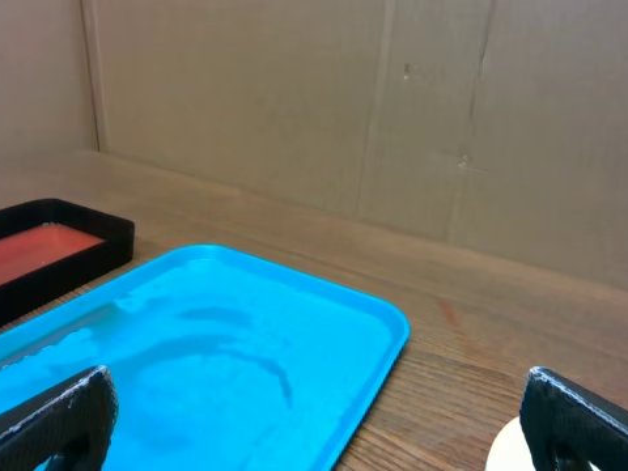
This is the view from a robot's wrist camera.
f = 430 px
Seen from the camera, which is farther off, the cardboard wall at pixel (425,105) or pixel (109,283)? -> The cardboard wall at pixel (425,105).
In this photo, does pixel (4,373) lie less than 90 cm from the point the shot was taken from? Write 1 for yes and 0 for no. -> 1
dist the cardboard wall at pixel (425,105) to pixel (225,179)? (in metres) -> Approx. 0.410 m.
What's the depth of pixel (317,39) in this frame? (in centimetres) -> Approx. 64.6 cm.
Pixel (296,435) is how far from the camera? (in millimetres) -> Approx. 306 mm.
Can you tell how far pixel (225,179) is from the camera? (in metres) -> Approx. 0.825 m.
